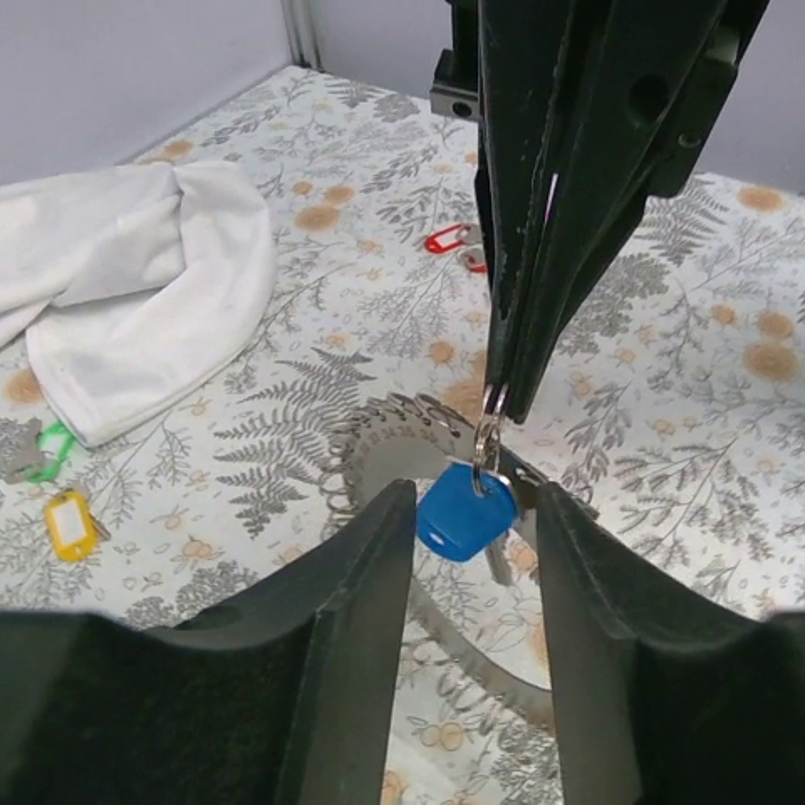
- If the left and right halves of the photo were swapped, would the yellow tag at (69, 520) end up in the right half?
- Yes
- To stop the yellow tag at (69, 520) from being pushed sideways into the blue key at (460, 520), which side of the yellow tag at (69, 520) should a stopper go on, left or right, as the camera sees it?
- Right
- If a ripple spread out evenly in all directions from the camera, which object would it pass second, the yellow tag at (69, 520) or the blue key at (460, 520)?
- The yellow tag
